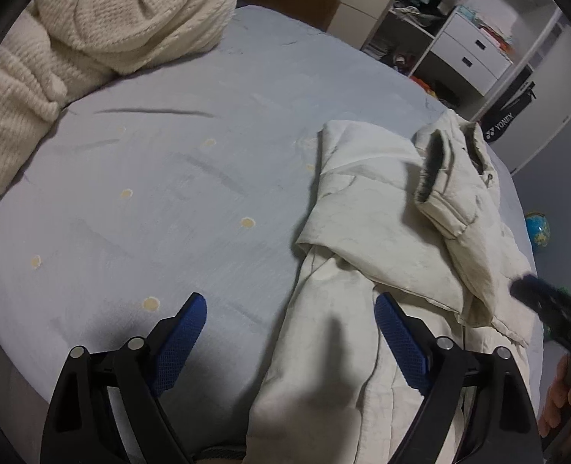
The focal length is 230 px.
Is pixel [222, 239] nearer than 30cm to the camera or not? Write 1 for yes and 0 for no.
1

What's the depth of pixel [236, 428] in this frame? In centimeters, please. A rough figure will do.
12

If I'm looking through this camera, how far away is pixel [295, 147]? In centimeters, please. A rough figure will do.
29

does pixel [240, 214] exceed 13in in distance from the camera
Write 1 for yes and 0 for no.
0

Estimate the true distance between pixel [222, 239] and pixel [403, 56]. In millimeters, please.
1939

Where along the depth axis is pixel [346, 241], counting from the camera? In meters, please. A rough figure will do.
0.17

